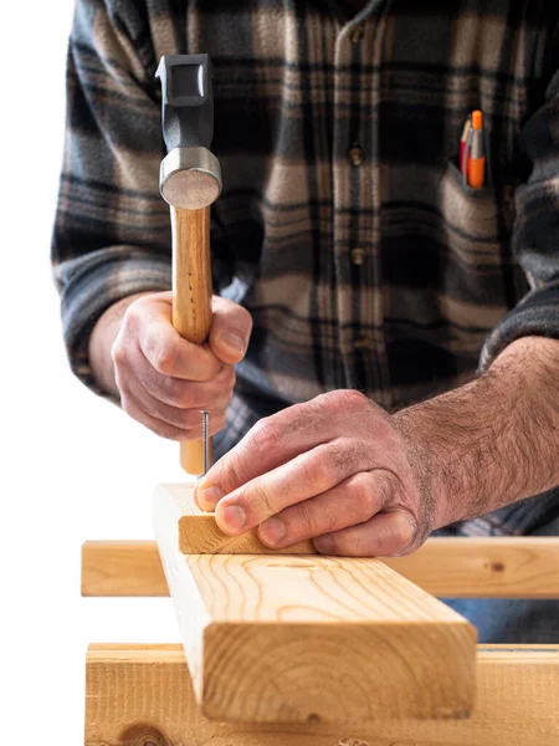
the orange pen at [477, 153] - width: 1.2 cm.
which farther the hammer at [189, 204] vs the orange pen at [477, 153]: The orange pen.
the wooden hammer handle depth from viewpoint: 106.7 cm.
